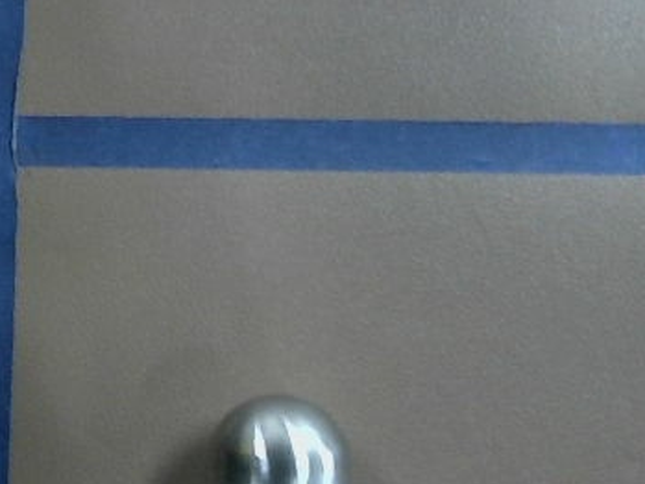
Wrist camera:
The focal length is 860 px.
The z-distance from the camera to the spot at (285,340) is 16 cm.
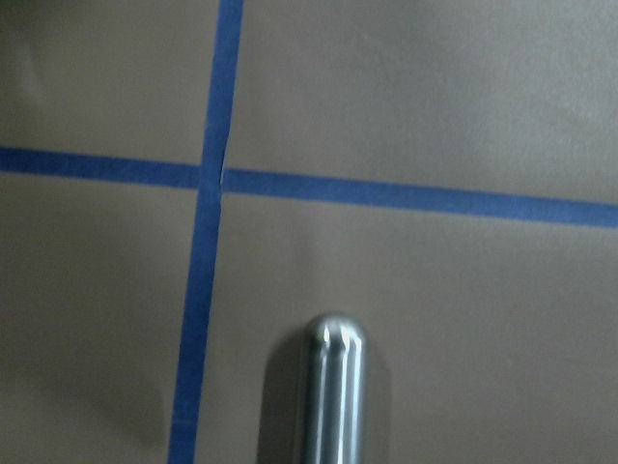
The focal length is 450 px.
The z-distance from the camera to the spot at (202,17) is 18 cm.
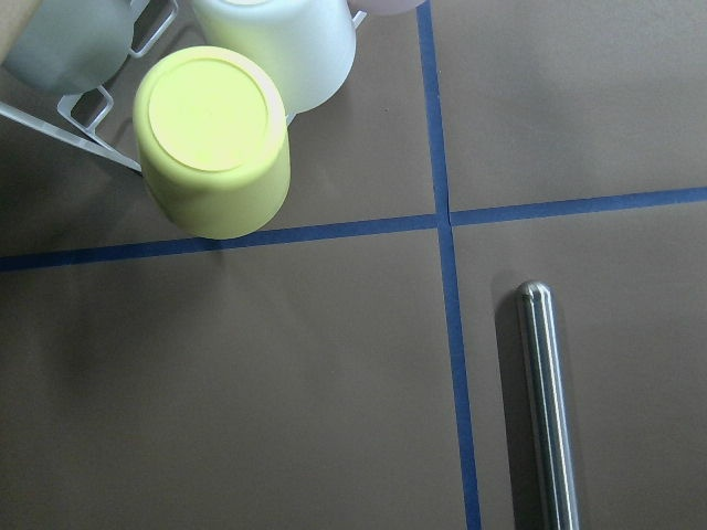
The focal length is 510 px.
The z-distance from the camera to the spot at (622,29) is 35 cm.
